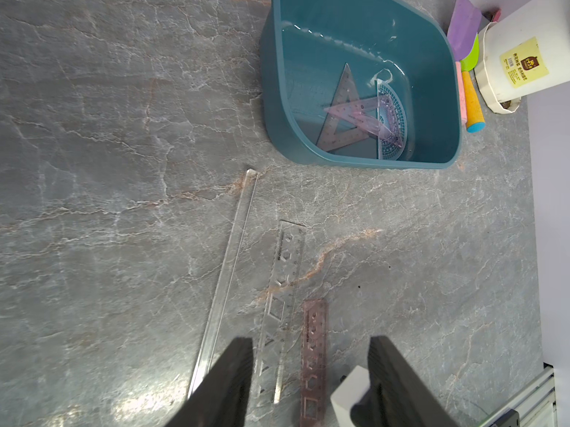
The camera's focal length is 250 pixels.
Q1. What's the depth to the point at (72, 115)?
A1. 7 in

Q2. The point at (499, 240) from the point at (72, 115), distance?
A2. 25 in

Q3. If you measured straight from the point at (425, 54) to the point at (108, 229) with a ruler, what would you get?
A3. 15 in

